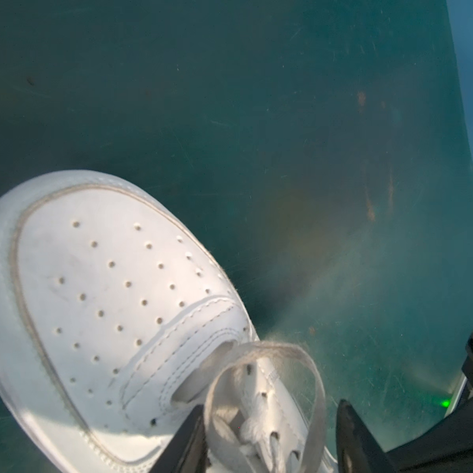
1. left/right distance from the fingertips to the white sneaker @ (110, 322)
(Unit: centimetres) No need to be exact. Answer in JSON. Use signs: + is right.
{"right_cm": -5}
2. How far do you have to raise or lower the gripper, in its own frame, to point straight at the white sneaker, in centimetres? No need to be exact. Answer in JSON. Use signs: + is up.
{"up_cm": 3}
